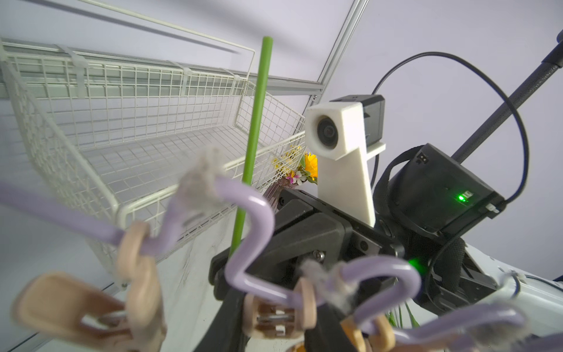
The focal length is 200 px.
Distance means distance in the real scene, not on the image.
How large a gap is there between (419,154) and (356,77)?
1.880ft

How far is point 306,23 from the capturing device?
440 mm

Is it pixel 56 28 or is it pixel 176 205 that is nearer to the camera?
pixel 176 205

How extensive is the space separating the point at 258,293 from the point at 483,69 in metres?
0.737

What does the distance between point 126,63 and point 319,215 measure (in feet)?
0.756

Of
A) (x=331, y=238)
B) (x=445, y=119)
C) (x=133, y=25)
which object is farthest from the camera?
(x=445, y=119)

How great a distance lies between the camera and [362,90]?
64.8 cm

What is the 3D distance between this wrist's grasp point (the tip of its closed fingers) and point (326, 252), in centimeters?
4.2

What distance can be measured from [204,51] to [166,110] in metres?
0.095

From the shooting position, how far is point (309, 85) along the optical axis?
0.599m

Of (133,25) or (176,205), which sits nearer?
(176,205)

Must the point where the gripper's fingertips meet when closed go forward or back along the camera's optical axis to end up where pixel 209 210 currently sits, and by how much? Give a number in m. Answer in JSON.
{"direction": "back", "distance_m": 0.036}

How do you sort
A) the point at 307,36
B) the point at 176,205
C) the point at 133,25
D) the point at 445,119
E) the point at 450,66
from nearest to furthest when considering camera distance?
the point at 176,205
the point at 133,25
the point at 307,36
the point at 450,66
the point at 445,119

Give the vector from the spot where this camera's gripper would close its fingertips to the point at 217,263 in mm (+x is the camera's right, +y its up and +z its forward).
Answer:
(-32, 4, 12)

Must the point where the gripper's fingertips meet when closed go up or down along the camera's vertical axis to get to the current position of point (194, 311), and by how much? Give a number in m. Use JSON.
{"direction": "down", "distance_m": 0.212}

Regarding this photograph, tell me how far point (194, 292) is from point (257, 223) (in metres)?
0.463

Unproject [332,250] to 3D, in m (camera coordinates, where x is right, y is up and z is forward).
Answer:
(0.035, -0.045, 0.125)

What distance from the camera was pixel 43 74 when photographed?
15.1 centimetres

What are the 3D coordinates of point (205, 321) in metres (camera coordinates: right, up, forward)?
(-0.144, -0.279, 0.398)

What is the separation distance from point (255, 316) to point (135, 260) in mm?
48

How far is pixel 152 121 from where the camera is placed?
0.270 m

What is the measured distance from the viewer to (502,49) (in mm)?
473

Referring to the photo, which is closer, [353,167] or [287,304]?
[287,304]

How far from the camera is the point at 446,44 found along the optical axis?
20.40 inches

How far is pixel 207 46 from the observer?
0.277m

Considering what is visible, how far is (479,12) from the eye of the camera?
0.474 m

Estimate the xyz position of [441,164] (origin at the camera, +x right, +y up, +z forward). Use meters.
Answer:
(0.129, 0.007, 0.155)
